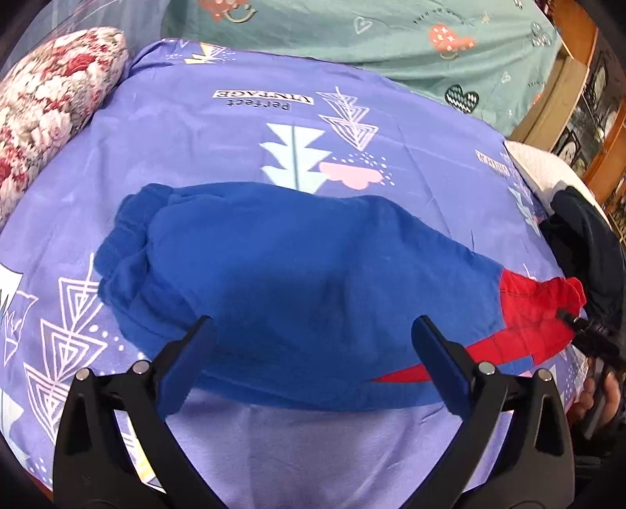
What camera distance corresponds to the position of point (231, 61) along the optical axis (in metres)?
0.397

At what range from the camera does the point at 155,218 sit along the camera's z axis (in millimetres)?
153

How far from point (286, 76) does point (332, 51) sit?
17.7 centimetres

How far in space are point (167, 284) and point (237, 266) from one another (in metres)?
0.054

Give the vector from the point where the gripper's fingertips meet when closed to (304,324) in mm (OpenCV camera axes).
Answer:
(-5, 17, 33)

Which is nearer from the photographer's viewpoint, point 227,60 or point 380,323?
point 380,323

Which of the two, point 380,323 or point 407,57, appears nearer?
point 380,323

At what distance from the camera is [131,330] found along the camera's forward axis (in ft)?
0.376

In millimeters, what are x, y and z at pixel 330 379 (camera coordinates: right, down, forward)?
(12, 87, 146)

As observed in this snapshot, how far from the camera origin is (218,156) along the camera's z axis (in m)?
0.266

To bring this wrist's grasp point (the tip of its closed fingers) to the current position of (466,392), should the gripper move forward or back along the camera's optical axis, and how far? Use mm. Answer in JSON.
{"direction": "back", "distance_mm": 72}

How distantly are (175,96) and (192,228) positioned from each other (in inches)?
12.90

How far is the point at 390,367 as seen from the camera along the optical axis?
159 mm

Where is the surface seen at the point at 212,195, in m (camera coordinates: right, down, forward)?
(-0.078, -0.042, 0.172)

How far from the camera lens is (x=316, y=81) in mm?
425

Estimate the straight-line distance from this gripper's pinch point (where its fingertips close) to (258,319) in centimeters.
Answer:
4.4

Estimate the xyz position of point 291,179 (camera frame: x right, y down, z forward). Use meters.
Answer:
(-0.025, -0.082, 0.270)

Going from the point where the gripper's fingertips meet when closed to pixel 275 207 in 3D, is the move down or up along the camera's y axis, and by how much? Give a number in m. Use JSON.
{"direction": "up", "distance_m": 0.070}

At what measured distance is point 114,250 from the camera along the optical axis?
0.136m

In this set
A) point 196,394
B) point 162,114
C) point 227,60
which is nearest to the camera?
point 196,394

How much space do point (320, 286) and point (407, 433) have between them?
0.446ft

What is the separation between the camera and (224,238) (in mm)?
169

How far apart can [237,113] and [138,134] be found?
15.7cm

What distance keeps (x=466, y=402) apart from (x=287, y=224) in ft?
0.565

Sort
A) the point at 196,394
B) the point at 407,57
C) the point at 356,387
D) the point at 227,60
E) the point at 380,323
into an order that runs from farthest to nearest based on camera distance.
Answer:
the point at 407,57 → the point at 227,60 → the point at 380,323 → the point at 356,387 → the point at 196,394

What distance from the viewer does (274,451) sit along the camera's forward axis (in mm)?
111
